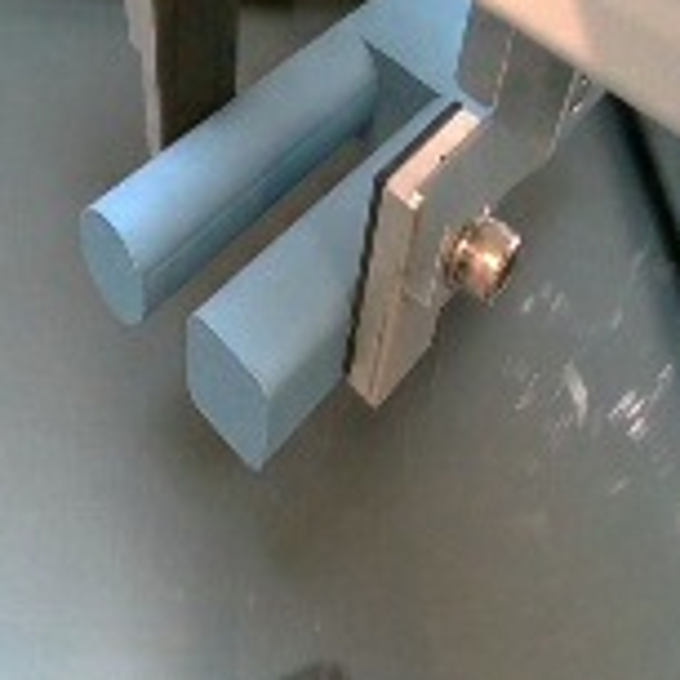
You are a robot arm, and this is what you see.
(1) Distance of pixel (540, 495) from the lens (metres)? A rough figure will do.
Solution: Looks like 0.19 metres.
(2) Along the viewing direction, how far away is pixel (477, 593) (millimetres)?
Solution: Approximately 170 millimetres.
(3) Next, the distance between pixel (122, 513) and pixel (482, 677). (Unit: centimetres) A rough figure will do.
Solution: The distance is about 9 centimetres.
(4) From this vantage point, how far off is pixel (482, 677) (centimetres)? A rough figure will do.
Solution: The camera is 16 centimetres from pixel (482, 677).
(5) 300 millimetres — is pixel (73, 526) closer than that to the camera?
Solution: Yes
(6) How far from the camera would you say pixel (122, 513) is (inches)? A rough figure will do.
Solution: About 6 inches.
